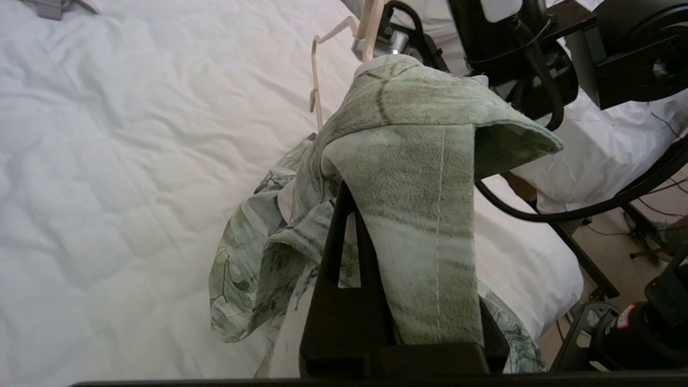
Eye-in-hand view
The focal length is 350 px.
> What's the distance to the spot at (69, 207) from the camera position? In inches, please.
The depth is 16.4 inches.
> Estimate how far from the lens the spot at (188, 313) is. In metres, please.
About 0.400 metres.
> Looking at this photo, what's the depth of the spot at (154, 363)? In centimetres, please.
Maybe 36.4 centimetres.
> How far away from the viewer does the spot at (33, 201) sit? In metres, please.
It's roughly 0.406 metres from the lens.
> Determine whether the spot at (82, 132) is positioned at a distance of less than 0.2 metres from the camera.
no
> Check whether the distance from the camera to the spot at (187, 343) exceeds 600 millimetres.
no
